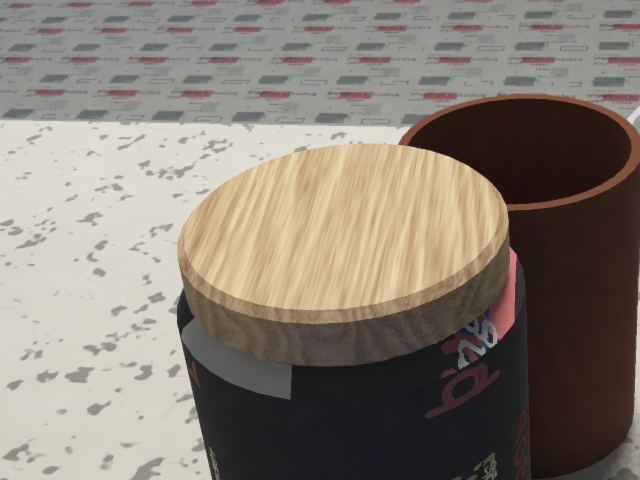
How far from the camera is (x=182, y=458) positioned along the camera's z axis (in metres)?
0.376

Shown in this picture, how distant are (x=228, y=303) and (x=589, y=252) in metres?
0.112

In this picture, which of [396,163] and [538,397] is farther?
[538,397]

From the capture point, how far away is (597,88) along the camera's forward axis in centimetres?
224.4

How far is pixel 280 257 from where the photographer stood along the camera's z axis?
259mm

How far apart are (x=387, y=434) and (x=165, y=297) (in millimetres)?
220

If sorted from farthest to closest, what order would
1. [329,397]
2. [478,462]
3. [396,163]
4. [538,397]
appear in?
[538,397], [396,163], [478,462], [329,397]

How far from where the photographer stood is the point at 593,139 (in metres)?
0.349

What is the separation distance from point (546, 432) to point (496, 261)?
0.342 ft

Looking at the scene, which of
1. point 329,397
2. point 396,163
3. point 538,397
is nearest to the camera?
point 329,397

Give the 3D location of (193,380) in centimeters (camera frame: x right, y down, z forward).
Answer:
(-3.0, 3.3, 27.4)

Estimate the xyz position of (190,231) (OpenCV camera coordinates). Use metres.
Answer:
(-0.030, -0.002, 0.273)

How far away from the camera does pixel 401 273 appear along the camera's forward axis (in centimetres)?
24.8

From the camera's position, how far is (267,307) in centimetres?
24.3

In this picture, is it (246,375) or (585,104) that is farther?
(585,104)

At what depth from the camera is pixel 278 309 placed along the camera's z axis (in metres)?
0.242

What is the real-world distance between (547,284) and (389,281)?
0.081 metres

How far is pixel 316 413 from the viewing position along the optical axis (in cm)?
24.8

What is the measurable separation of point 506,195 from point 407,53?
215.7 centimetres

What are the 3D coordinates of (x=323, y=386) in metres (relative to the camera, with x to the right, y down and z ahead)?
(0.001, 0.031, 0.247)

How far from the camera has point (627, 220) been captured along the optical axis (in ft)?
1.039

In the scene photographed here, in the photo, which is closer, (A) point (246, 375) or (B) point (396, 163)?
(A) point (246, 375)

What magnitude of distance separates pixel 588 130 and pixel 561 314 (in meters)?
0.063
